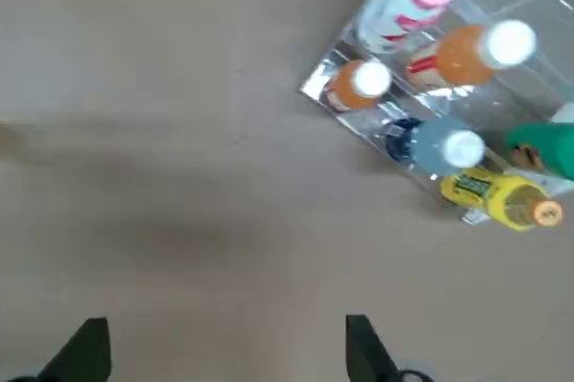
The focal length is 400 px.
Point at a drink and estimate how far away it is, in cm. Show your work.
Location: (468, 56)
Edge pixels: (467, 26), (475, 84)
Size in pixels = sqrt((475 - 467)**2 + (84 - 26)**2) = 59 px
Physical size ~ 5.7 cm
Distance = focal length * physical size / size in pixels = 400 * 5.7 / 59 = 38.6 cm
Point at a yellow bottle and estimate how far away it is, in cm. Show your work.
Location: (517, 202)
Edge pixels: (493, 218), (513, 175)
Size in pixels = sqrt((513 - 493)**2 + (218 - 175)**2) = 47 px
Physical size ~ 5.8 cm
Distance = focal length * physical size / size in pixels = 400 * 5.8 / 47 = 49.4 cm
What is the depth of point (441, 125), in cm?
46.6
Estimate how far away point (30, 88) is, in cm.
67.7
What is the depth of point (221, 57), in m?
0.650
